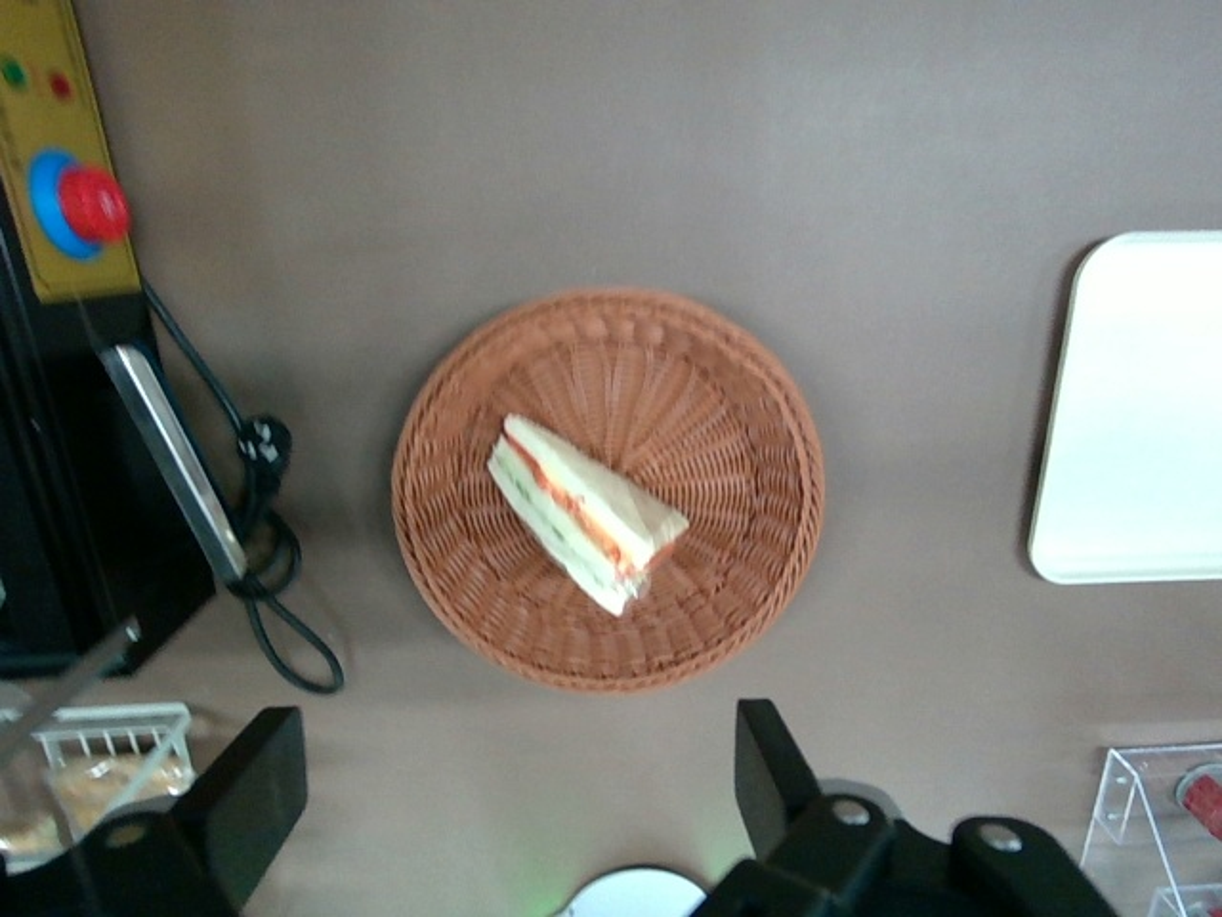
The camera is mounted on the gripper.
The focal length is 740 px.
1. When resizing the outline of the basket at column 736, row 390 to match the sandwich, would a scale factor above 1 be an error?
Yes.
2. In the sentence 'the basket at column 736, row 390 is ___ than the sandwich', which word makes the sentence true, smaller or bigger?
Bigger.
